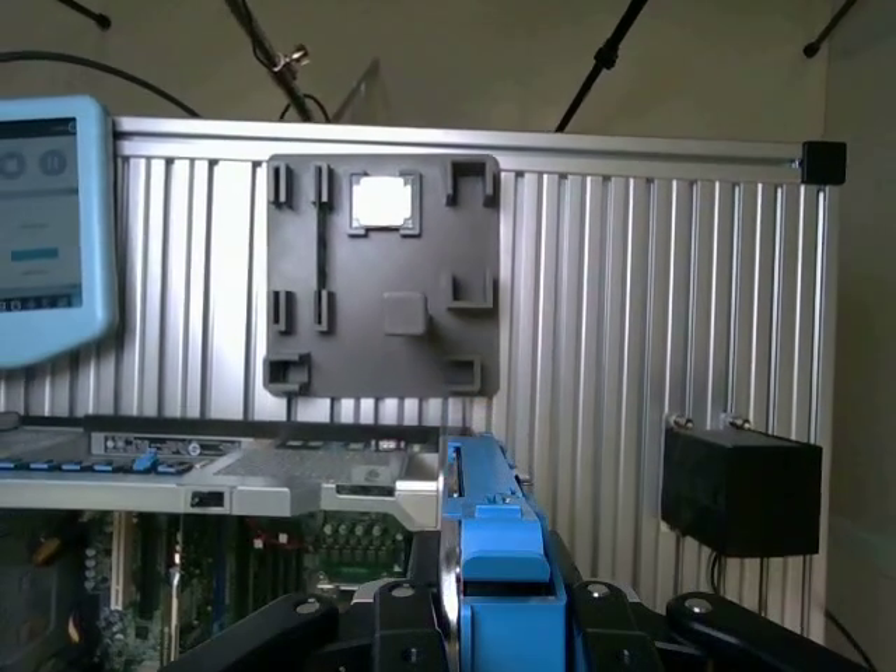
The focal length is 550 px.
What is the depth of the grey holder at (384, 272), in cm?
49.3
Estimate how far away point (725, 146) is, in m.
0.50
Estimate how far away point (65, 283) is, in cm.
45.8
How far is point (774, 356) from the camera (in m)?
0.50
